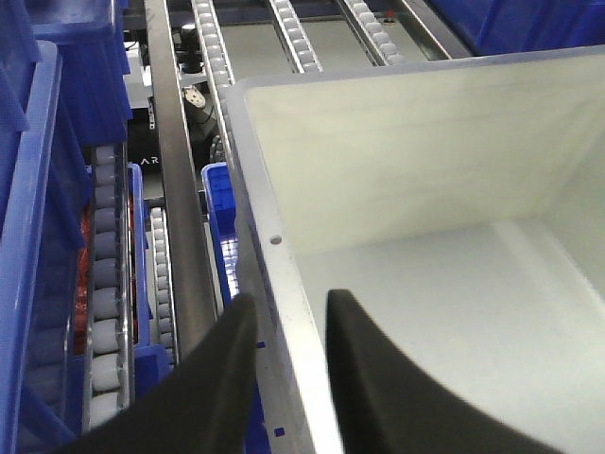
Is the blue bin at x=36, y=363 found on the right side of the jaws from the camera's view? no
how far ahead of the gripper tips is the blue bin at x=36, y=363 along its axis 17.7 cm
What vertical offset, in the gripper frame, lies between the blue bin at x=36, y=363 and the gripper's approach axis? down 15.9 cm
